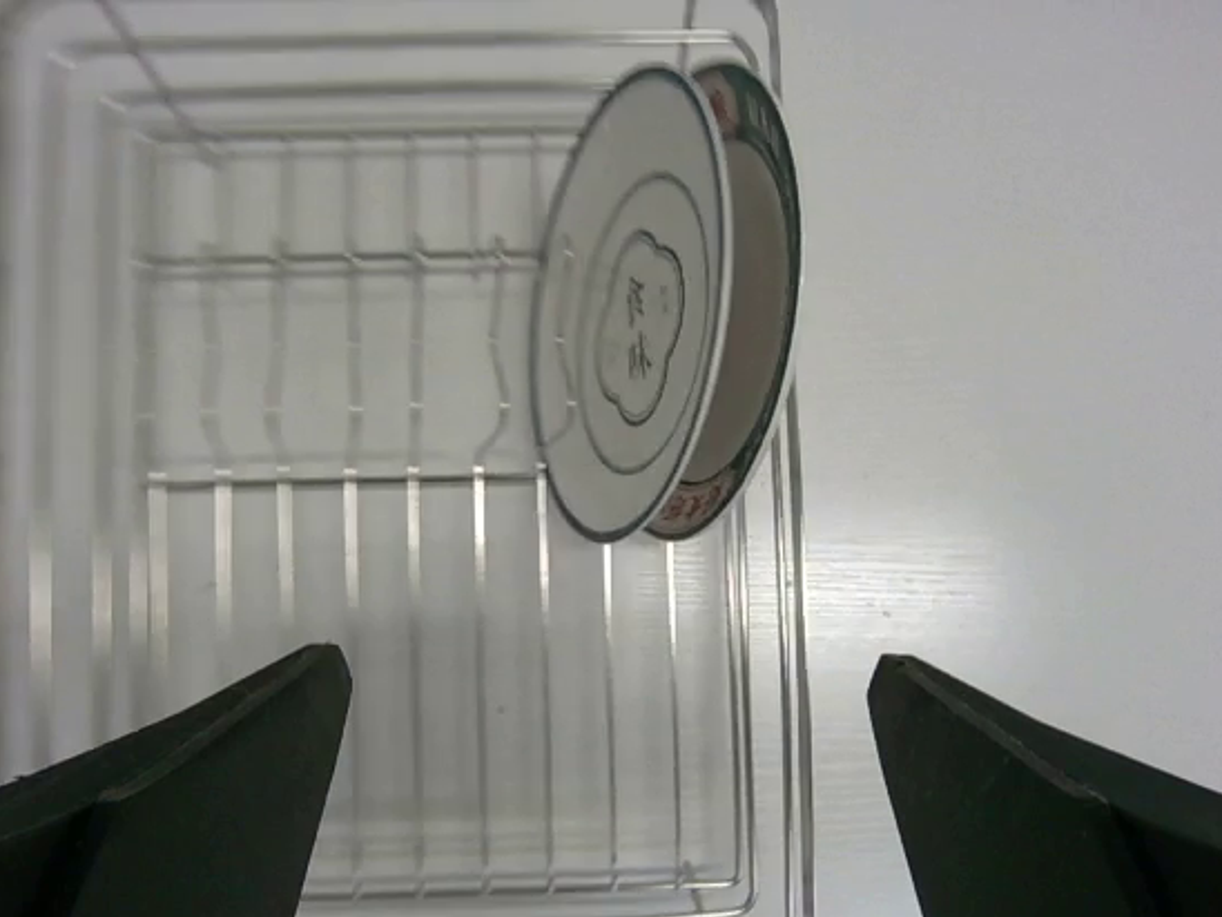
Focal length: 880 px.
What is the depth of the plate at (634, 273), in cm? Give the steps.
True size ≈ 18.1 cm
Opposite edges: (591, 539), (669, 71)
Size in the image = √((669 - 591)² + (539 - 71)²) = 474 px
Distance from the camera = focal length × true size / size in the image = 880 × 18.1 / 474 = 33.6 cm
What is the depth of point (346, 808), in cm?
42.8
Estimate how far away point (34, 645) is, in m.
0.43
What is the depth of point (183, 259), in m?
0.44
